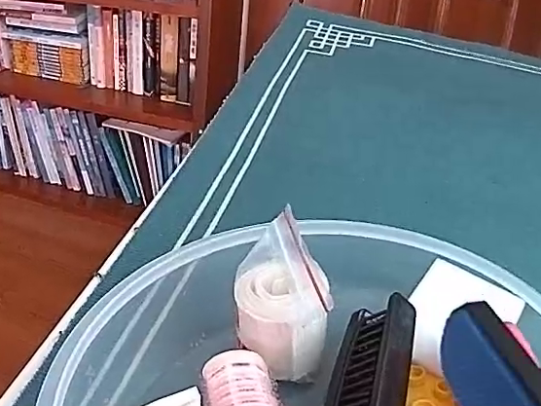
Should the camera pan left to bring the black comb to the centre of the shot? no
Suppose a toy car drives from the black comb straight to the photo's left side. Does it have to cross the middle of the photo? yes
